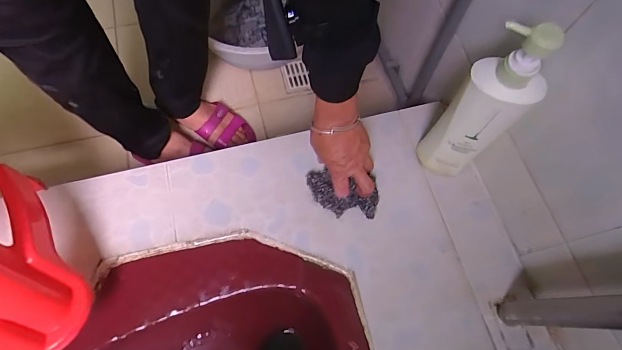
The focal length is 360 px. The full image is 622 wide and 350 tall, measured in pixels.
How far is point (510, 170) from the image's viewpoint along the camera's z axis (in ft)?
1.603

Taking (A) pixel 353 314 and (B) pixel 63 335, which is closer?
(B) pixel 63 335

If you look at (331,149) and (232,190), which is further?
(232,190)

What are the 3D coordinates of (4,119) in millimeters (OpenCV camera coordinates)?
(-677, -123, 785)

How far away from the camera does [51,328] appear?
396 millimetres

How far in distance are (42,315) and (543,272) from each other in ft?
2.054

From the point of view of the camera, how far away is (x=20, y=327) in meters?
0.370

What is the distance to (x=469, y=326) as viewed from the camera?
19.80 inches

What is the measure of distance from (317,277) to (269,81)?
1.665ft

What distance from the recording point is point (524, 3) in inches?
15.42

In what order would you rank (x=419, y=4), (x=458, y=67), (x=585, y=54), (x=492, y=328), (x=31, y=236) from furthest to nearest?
(x=419, y=4), (x=458, y=67), (x=492, y=328), (x=31, y=236), (x=585, y=54)

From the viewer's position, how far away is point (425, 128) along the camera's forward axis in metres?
0.599

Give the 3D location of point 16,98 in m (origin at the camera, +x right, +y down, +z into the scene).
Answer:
(-0.666, -0.173, 0.803)

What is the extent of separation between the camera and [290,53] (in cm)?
37.9

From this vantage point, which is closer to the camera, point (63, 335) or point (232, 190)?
point (63, 335)

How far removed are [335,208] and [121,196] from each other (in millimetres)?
332

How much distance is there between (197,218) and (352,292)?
257 millimetres

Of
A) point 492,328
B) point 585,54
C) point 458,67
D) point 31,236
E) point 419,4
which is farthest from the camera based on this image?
point 419,4

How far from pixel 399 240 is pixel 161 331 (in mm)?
390

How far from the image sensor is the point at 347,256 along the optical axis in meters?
0.519

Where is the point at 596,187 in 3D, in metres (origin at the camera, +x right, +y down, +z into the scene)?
(0.369, 0.016, 0.460)

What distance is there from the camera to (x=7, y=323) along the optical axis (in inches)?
14.13

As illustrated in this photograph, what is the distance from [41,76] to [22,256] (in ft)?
0.730
